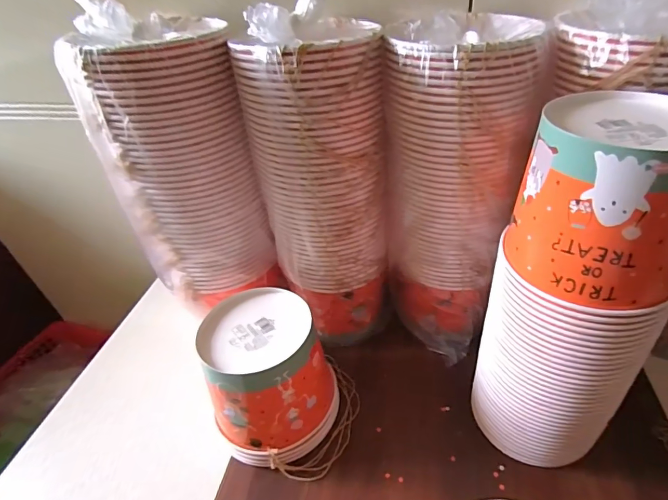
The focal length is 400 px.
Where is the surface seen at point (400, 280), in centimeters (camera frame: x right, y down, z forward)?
(9.7, 4.4, 56.3)

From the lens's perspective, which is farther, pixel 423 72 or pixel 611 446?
pixel 611 446

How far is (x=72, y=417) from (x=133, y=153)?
40.3 centimetres

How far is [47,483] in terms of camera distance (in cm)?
54.0

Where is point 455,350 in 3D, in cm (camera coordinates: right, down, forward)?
(19.3, 15.9, 61.7)

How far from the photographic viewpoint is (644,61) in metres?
0.329

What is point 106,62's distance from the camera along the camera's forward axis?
1.380ft

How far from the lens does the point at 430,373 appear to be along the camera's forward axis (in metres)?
0.576

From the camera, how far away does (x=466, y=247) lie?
19.16 inches

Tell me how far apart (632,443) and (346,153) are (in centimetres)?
49.4

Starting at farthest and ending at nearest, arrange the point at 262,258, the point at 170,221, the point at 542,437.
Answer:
the point at 262,258 > the point at 170,221 > the point at 542,437

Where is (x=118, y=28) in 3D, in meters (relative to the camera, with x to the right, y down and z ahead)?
(-0.225, -0.235, 0.458)

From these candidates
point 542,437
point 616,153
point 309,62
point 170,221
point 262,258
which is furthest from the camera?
point 262,258

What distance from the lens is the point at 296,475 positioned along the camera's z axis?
498mm

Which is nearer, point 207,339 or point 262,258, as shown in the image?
point 207,339

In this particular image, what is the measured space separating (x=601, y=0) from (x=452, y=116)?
0.187 metres

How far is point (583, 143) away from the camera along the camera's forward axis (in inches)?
10.65

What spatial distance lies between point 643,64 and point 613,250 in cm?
18.3

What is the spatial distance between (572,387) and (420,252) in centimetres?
22.3

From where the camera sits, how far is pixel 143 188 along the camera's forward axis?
51.1 cm

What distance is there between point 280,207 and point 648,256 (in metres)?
0.379

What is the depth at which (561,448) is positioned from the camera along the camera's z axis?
0.433 m

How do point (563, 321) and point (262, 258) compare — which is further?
point (262, 258)
